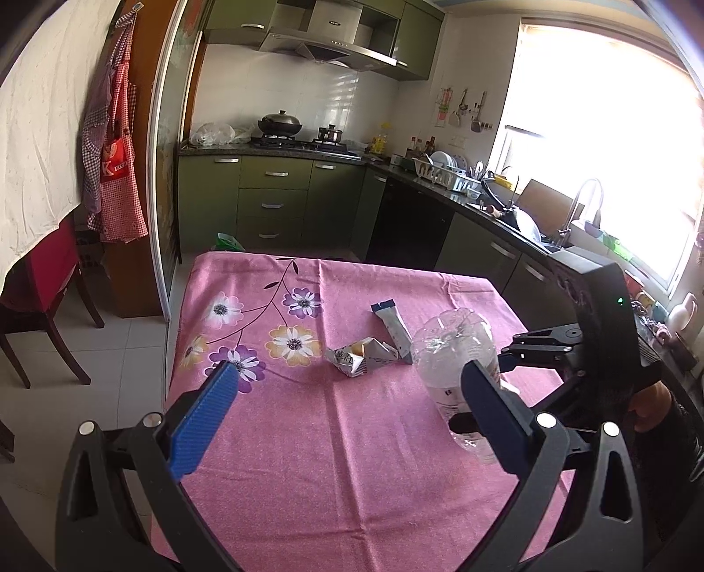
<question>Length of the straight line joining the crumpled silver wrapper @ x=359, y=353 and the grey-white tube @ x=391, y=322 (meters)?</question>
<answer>0.10m</answer>
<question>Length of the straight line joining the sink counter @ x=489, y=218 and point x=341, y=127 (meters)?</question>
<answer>1.61m</answer>
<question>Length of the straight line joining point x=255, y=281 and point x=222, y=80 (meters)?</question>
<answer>1.99m</answer>
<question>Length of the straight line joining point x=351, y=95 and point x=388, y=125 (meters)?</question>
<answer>0.43m</answer>
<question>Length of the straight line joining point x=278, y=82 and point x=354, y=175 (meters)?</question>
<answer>1.01m</answer>
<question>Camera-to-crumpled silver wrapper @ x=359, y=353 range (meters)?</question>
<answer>0.31m</answer>
